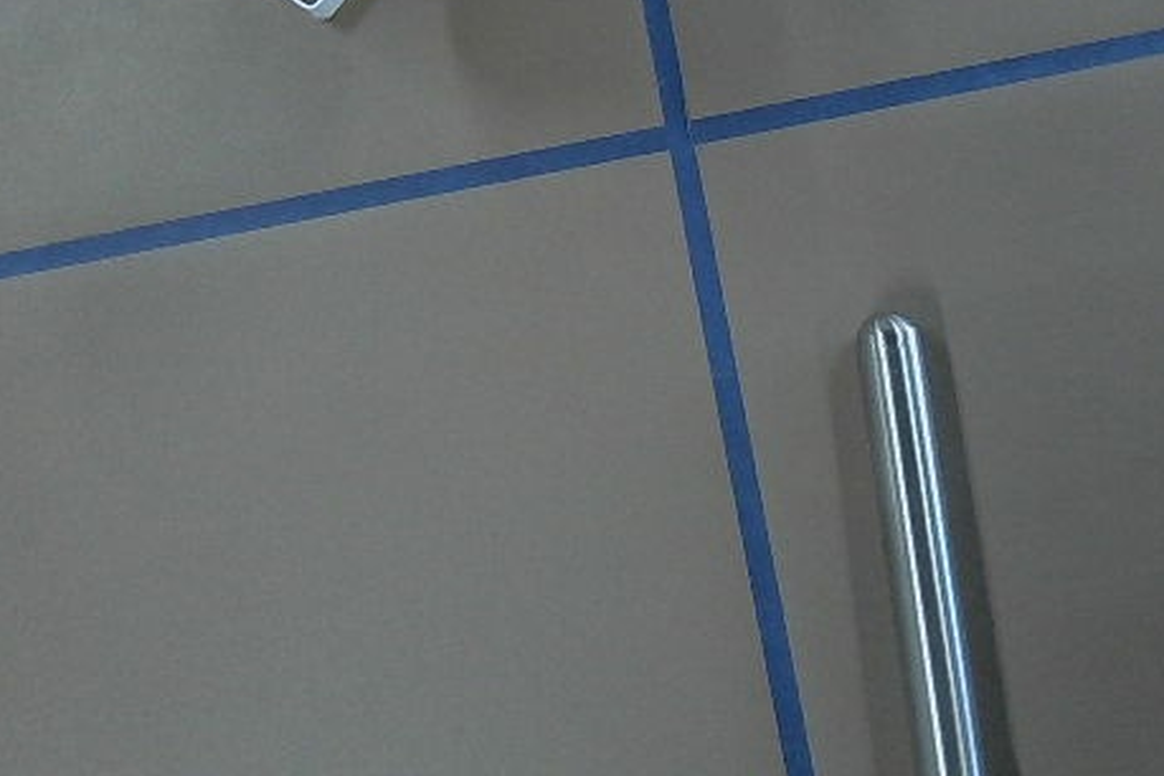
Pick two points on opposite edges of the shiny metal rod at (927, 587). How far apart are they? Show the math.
Actual size ≈ 2.3 cm
Edge pixels: (892, 592), (958, 583)
Size in pixels = √((958 − 892)² + (592 − 583)²) = 67 px
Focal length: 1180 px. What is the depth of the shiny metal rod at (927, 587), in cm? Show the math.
Distance from the camera = focal length × actual size ÷ size in pixels = 1180 × 2.3 ÷ 67 = 40.5 cm
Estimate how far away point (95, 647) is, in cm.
44.1
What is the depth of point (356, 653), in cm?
43.7
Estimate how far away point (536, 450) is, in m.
0.441
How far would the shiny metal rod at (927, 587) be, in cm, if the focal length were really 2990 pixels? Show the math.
Distance from the camera = focal length × actual size ÷ size in pixels = 2990 × 2.3 ÷ 67 = 102.6 cm
